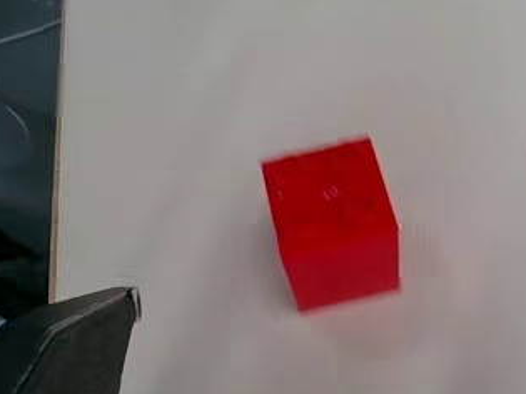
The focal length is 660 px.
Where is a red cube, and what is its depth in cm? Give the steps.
Pixel: (331, 209)
Edges: (318, 149), (352, 298)
Size in the image = sqrt((352 - 318)^2 + (298 - 149)^2) = 153 px
Physical size ≈ 4.3 cm
Distance = focal length * physical size / size in the image = 660 * 4.3 / 153 = 18.5 cm
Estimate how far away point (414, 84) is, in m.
0.23
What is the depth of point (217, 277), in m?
0.20
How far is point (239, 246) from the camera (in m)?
0.21
